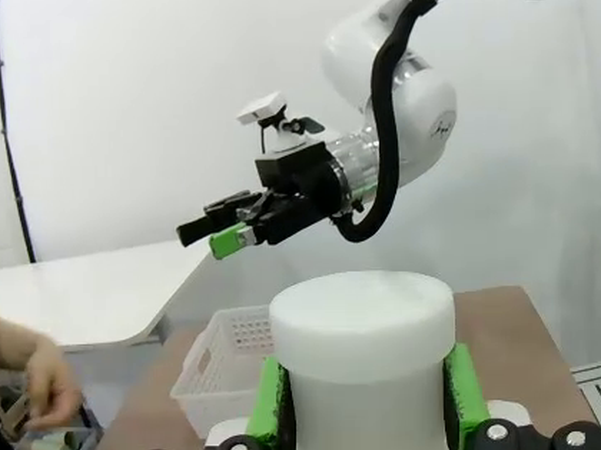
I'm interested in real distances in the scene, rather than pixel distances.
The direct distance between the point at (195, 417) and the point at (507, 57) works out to 116 centimeters.
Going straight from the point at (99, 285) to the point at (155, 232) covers 44 centimeters.
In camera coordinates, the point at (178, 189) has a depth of 148 centimeters.
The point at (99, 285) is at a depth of 112 centimeters.
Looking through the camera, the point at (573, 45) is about 119 centimeters away.
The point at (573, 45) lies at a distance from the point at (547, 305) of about 78 centimeters.
